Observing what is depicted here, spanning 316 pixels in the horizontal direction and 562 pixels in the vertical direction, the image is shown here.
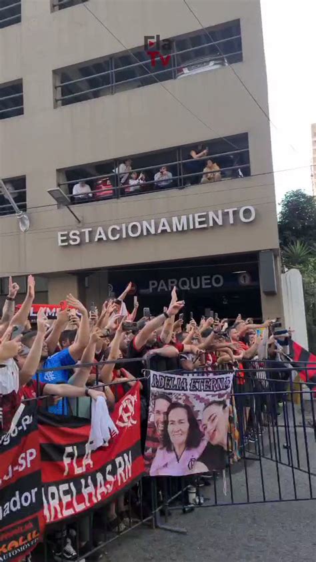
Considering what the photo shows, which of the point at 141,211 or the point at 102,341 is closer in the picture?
the point at 102,341

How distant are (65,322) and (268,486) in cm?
315

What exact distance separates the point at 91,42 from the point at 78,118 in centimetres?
293

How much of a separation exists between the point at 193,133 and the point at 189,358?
11.9 meters

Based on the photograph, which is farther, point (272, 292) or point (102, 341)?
point (272, 292)

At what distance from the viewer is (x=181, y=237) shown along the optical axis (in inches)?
622

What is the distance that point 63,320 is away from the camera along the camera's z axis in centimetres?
498

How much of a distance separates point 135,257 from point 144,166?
366 centimetres

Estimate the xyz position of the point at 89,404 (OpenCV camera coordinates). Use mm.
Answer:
(-578, 1036, 4051)

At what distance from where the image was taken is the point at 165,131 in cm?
1636

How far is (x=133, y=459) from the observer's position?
14.4 feet

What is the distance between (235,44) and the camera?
16.2m

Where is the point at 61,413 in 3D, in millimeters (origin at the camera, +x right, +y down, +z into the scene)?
(-812, 1108, 4051)

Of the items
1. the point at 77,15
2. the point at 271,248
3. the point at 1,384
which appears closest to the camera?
the point at 1,384

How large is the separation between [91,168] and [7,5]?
8.39 metres

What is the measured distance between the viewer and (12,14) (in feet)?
66.0

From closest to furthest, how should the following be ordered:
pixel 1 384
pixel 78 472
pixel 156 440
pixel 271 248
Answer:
pixel 1 384 → pixel 78 472 → pixel 156 440 → pixel 271 248

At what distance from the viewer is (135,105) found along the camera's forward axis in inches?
666

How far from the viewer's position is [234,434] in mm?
5695

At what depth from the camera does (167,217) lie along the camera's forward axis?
15930 millimetres

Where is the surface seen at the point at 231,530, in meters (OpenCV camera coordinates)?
(0.68, 2.32, 4.51)

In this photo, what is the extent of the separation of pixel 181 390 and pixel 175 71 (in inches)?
576

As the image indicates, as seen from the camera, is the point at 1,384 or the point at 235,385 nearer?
the point at 1,384
